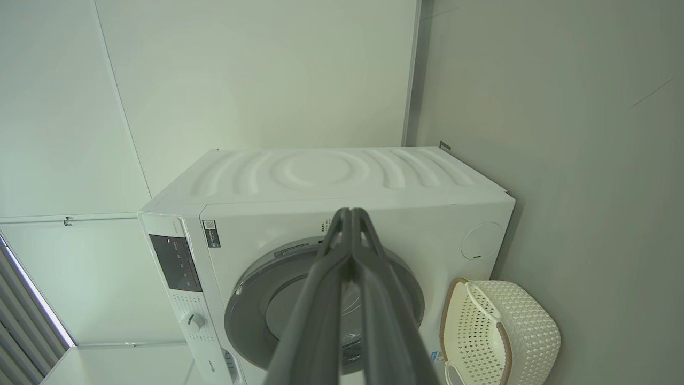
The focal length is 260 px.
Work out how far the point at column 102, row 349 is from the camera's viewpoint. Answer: About 1278 mm
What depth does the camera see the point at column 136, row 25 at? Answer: About 791 mm
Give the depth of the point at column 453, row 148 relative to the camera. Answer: About 862 mm
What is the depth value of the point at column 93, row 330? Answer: About 1252 mm
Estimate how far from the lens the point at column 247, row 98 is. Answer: About 938 mm
